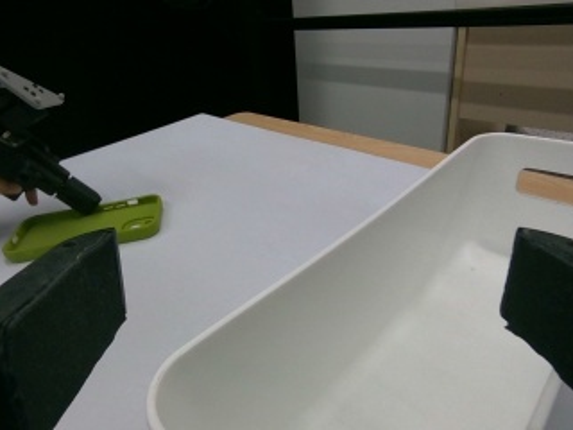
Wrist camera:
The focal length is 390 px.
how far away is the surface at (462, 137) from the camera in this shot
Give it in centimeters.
The surface at (462, 137) sits about 152.5 cm away.
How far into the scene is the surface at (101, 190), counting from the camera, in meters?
Looks like 0.493 m.
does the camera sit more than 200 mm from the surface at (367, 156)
yes
